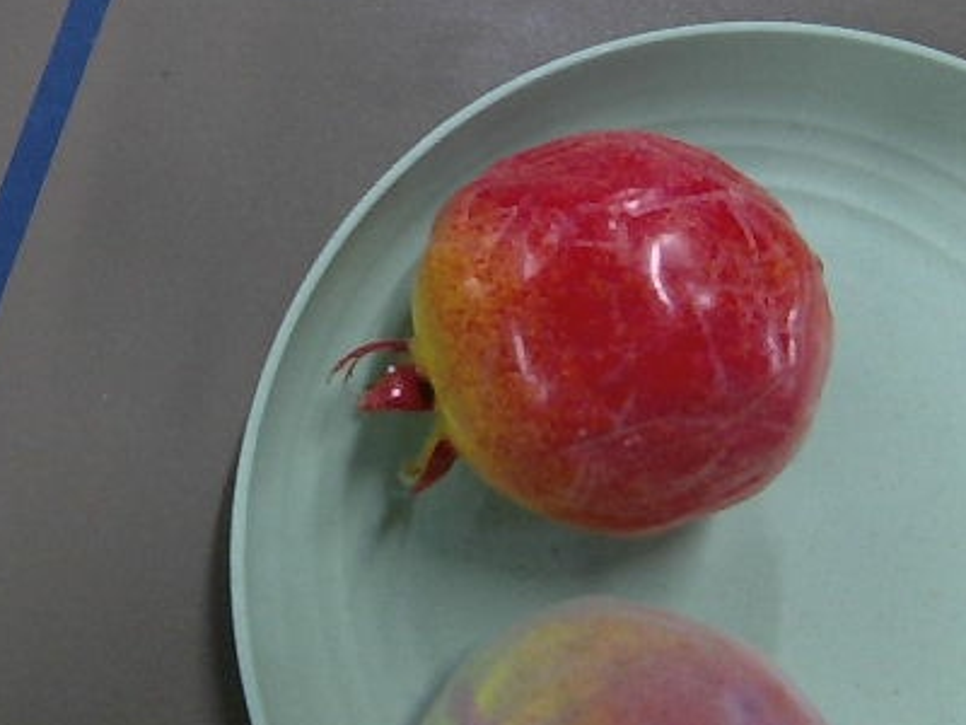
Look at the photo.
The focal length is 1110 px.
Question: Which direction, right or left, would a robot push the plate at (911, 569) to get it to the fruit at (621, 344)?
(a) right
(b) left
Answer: (b) left

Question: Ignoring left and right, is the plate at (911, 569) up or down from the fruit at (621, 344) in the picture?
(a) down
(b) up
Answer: (a) down

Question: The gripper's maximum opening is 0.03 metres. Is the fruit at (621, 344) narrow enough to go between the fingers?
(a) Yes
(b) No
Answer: (b) No

